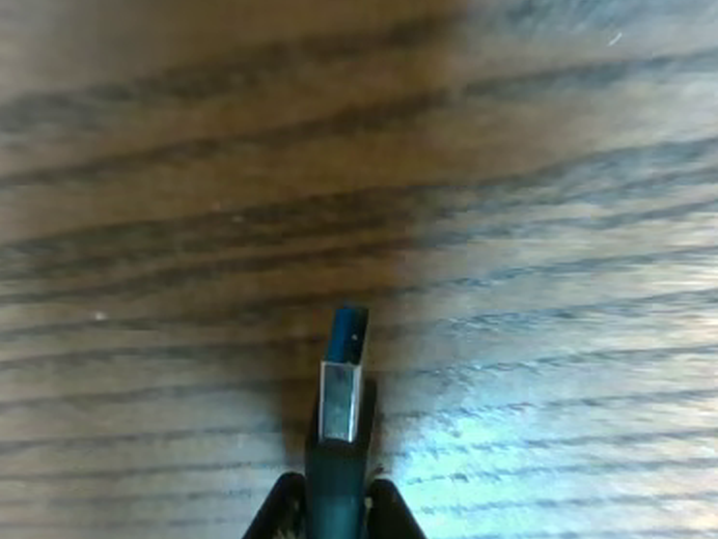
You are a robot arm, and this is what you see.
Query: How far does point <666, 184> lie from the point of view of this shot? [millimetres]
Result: 81 mm.
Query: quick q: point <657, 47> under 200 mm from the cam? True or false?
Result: True.
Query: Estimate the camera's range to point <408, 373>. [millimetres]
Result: 93 mm.
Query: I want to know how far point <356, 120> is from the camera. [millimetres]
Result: 78 mm.
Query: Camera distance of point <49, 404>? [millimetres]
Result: 98 mm.
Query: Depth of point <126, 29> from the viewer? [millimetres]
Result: 75 mm.
